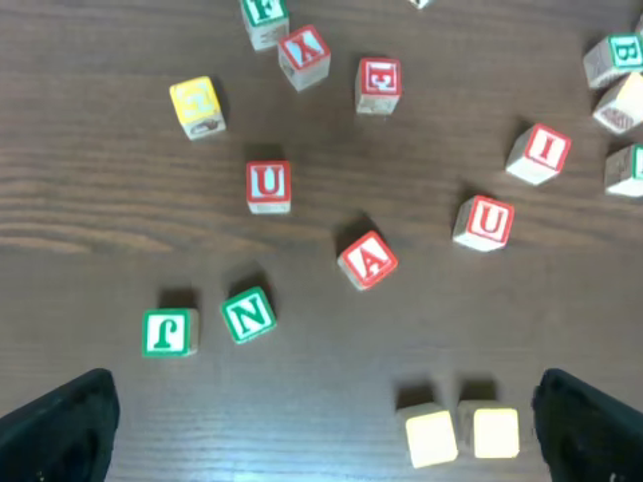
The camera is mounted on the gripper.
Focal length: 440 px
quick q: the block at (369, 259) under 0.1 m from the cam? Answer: nope
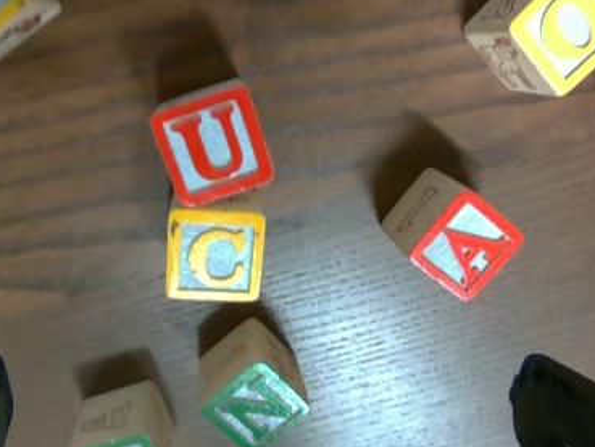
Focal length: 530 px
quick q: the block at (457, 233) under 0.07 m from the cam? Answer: nope
